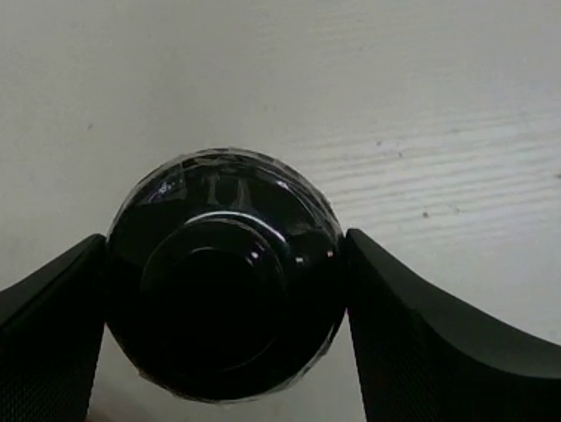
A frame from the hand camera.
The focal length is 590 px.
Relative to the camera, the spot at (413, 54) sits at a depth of 27.2 cm.
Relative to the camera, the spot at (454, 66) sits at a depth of 27.0 cm.
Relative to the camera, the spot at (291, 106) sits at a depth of 27.3 cm.
